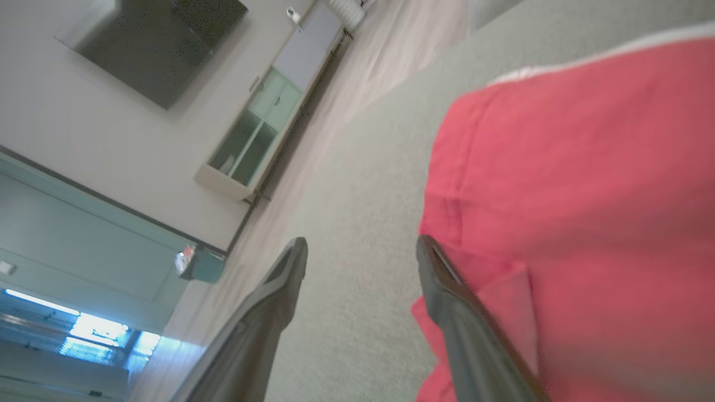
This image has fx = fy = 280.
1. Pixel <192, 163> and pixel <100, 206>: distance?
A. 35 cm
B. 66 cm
B
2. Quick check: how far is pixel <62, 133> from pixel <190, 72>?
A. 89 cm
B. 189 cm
A
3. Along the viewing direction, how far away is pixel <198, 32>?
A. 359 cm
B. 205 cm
B
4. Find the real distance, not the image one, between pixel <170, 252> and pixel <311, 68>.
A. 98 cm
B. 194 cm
B
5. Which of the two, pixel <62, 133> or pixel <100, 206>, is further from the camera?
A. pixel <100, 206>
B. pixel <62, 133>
A
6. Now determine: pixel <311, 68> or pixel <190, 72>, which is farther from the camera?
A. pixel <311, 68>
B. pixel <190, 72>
A
